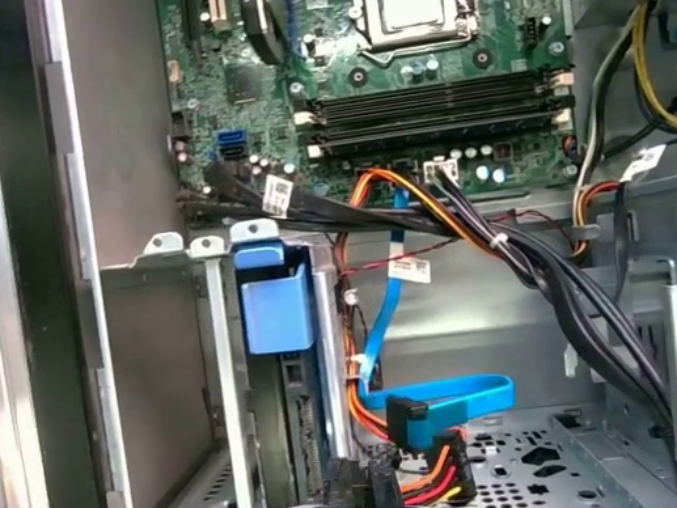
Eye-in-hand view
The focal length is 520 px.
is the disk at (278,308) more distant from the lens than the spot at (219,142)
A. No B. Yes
A. No
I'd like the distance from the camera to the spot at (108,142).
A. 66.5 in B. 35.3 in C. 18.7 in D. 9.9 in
D. 9.9 in
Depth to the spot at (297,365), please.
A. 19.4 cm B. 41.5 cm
A. 19.4 cm
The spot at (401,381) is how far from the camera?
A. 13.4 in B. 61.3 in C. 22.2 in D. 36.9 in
A. 13.4 in
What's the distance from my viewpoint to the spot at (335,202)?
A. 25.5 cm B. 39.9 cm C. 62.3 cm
A. 25.5 cm
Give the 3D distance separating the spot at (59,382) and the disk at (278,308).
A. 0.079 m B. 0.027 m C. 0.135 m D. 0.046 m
A. 0.079 m
